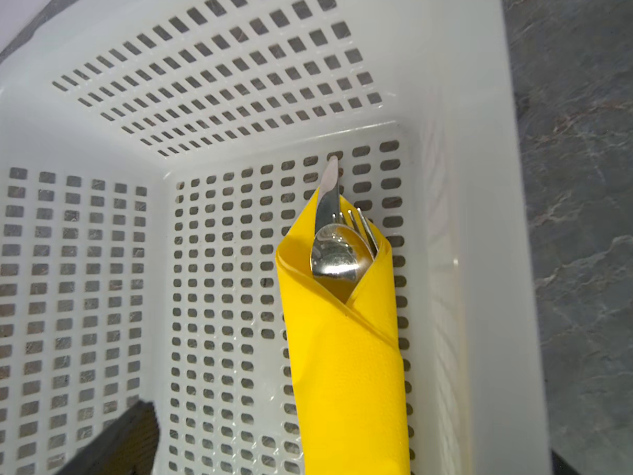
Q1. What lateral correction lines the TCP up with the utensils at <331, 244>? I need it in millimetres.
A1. right by 10 millimetres

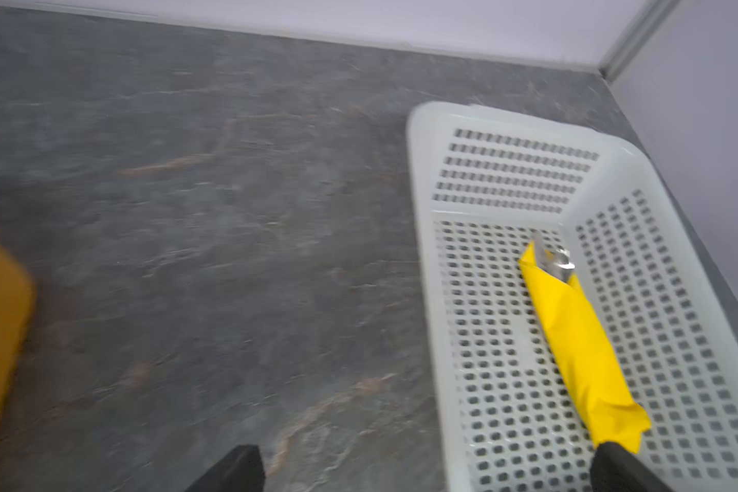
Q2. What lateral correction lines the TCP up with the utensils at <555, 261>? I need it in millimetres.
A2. right by 161 millimetres

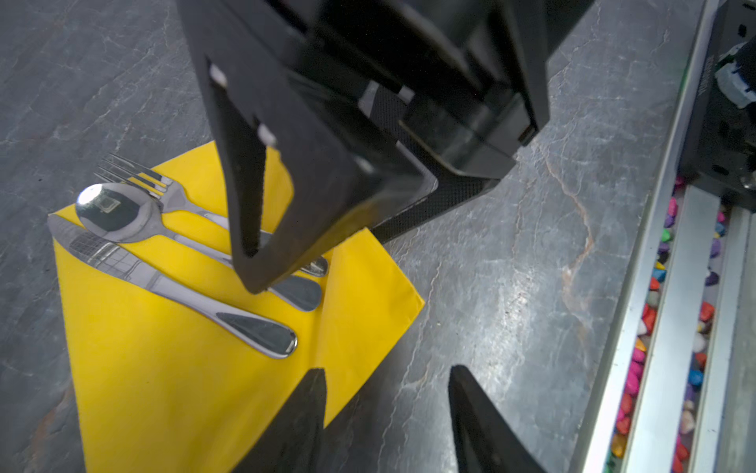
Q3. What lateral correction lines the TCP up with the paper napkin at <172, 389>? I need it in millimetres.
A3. left by 115 millimetres

